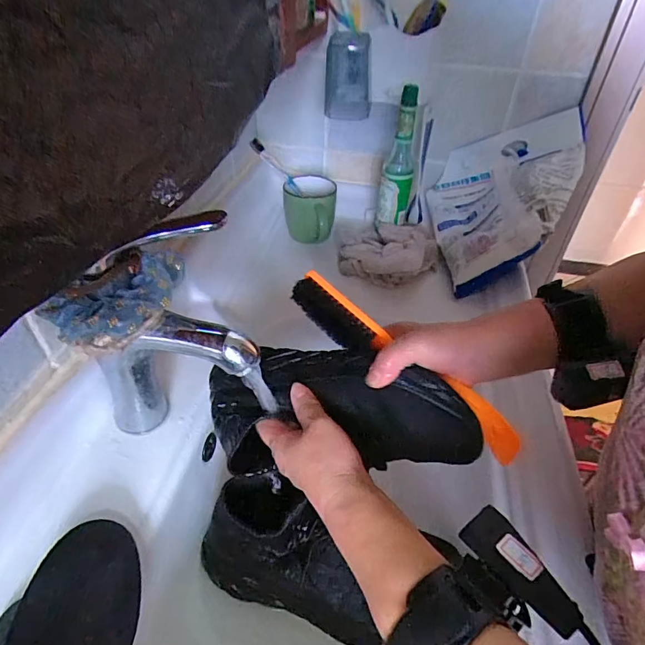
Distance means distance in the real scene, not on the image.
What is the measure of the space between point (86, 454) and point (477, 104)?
72.9 cm

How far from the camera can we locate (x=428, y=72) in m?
0.670

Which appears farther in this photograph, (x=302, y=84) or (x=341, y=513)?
(x=302, y=84)

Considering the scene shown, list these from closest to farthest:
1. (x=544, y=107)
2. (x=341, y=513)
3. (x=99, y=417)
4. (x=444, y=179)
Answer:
(x=341, y=513) < (x=99, y=417) < (x=544, y=107) < (x=444, y=179)

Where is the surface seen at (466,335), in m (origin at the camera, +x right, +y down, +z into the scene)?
(0.114, 0.010, 0.343)

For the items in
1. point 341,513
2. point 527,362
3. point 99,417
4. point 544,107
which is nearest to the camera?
point 341,513

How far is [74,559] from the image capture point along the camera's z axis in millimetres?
314

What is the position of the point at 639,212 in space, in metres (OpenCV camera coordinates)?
(1.488, -0.518, 2.026)

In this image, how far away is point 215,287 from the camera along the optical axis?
605 millimetres

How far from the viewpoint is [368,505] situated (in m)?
0.282

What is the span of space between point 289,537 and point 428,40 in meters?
0.652

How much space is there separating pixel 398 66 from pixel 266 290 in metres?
0.385

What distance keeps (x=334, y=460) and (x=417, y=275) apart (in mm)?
391

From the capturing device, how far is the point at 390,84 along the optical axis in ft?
2.245

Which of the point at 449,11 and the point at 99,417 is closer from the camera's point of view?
the point at 99,417

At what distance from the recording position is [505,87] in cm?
67.9

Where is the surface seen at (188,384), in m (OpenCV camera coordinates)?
(-0.136, 0.063, 0.438)

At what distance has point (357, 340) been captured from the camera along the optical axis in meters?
0.372

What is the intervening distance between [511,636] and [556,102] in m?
0.726

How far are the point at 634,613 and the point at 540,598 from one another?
7.0 centimetres

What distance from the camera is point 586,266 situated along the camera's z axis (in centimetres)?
216.4

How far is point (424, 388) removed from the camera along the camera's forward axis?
342mm

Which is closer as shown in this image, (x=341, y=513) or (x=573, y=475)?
(x=341, y=513)
